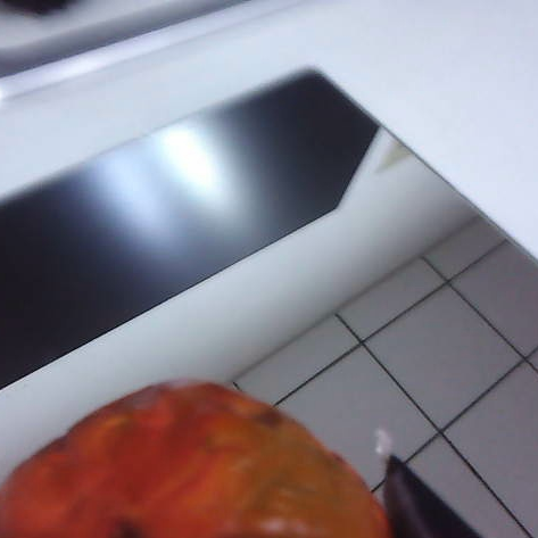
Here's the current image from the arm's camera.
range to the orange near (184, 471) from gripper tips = 0.024 m.
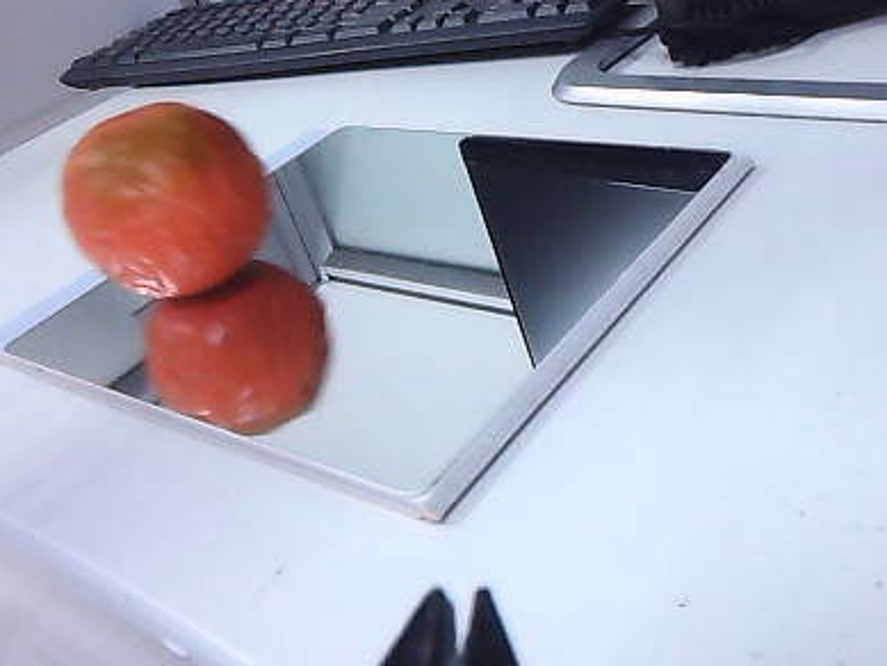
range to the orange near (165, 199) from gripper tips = 0.315 m.
